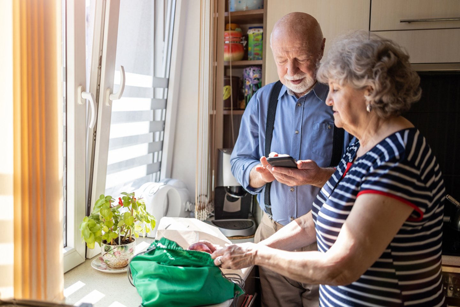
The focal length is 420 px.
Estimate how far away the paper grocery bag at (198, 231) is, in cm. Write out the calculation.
Opposite edges: (154, 238), (230, 241)
True span ≈ 29.2 cm
Apparent span = √((230 - 154)² + (241 - 238)²) = 76 px
Depth = focal length · true span / apparent span = 420 · 29.2 / 76 = 161.4 cm
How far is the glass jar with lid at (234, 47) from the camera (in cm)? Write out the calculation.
Opposite edges: (234, 30), (234, 61)
True span ≈ 17.2 cm
Apparent span = 61 - 30 = 31 px
Depth = focal length · true span / apparent span = 420 · 17.2 / 31 = 233.0 cm
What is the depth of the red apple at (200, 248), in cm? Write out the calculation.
Opposite edges: (188, 247), (212, 251)
True span ≈ 8.1 cm
Apparent span = √((212 - 188)² + (251 - 247)²) = 24 px
Depth = focal length · true span / apparent span = 420 · 8.1 / 24 = 141.8 cm
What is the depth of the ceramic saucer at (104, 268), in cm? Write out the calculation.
Opposite edges: (91, 262), (127, 271)
True span ≈ 14.3 cm
Apparent span = √((127 - 91)² + (271 - 262)²) = 37 px
Depth = focal length · true span / apparent span = 420 · 14.3 / 37 = 162.3 cm
